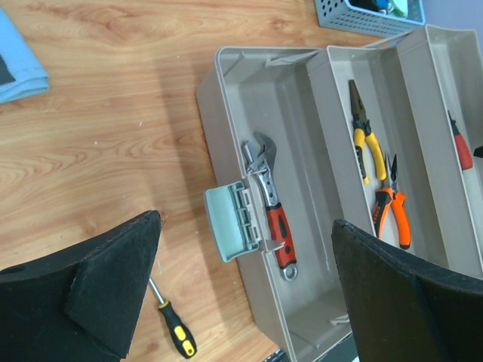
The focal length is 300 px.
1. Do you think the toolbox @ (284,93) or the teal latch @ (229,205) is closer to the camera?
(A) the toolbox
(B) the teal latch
(B)
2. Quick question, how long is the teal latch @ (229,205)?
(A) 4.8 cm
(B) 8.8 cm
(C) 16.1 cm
(B)
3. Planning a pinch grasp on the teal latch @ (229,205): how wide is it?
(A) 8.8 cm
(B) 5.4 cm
(B)
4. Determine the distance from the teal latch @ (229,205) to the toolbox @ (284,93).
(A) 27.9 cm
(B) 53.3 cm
(A)
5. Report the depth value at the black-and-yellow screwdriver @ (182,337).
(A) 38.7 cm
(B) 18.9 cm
(A)
